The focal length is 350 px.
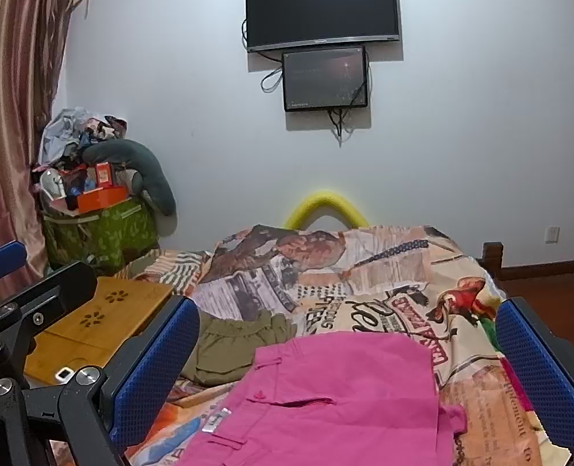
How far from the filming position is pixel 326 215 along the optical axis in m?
1.78

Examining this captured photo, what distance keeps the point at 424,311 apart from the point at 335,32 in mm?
1298

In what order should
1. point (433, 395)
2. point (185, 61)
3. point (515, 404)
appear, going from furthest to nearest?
point (185, 61)
point (433, 395)
point (515, 404)

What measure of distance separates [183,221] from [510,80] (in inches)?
74.99

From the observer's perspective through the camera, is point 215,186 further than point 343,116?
Yes

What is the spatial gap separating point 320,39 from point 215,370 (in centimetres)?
142.3

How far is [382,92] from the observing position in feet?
5.03

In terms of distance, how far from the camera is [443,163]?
1581mm

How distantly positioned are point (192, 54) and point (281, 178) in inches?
32.69

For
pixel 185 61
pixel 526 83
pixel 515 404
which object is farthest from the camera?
pixel 185 61

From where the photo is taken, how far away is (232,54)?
162.9cm

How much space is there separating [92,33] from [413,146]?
2.07m

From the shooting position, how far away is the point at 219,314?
84.6 centimetres

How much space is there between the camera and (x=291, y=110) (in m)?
1.61

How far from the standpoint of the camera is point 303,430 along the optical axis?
0.41m

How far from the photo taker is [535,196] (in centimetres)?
151.9

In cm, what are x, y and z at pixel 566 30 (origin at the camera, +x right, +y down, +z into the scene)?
(139.9, -104.0, 117.2)

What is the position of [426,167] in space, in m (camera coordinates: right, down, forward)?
(0.672, -0.316, 1.606)

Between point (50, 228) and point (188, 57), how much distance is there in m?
1.22

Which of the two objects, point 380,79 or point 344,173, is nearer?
point 380,79

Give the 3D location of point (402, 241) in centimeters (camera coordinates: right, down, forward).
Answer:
(30.2, 2.5, 90.3)

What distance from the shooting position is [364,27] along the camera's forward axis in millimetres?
1385

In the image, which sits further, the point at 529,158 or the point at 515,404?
the point at 529,158
